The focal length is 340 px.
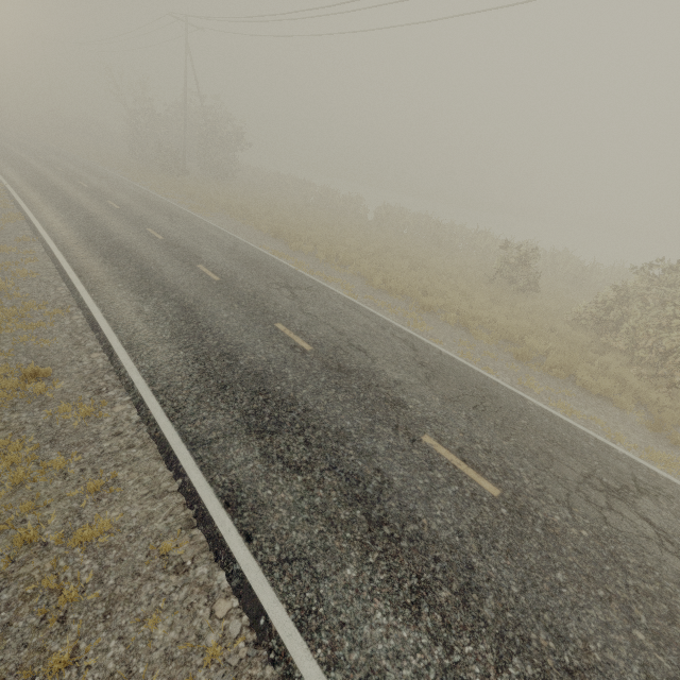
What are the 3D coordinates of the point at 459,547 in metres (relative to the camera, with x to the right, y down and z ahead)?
(1.63, 2.83, 4.63)

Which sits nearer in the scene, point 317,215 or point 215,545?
point 215,545

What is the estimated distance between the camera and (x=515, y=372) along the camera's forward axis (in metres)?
9.75

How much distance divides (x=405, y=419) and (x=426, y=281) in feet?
32.7

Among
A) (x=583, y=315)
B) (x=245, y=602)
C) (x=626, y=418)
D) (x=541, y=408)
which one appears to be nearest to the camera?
(x=245, y=602)

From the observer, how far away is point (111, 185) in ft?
73.8

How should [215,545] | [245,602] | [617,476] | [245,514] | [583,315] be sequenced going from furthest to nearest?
1. [583,315]
2. [617,476]
3. [245,514]
4. [215,545]
5. [245,602]

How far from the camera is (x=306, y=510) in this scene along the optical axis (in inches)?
189

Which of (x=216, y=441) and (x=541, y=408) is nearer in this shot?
(x=216, y=441)

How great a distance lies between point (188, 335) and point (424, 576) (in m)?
6.90

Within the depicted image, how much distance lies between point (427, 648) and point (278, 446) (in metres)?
3.23

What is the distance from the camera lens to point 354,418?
6.55 meters

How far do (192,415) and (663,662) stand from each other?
23.1 ft

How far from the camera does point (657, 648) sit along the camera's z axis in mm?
3945

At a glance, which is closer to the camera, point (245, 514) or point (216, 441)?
point (245, 514)

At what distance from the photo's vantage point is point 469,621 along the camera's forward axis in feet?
12.8

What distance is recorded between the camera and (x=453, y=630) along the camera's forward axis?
3.82m

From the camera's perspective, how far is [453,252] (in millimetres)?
22109

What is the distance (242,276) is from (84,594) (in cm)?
972

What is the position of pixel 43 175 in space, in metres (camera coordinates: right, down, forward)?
(-18.90, -10.45, 21.64)

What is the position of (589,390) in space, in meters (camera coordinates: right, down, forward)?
(6.98, 1.41, 9.53)
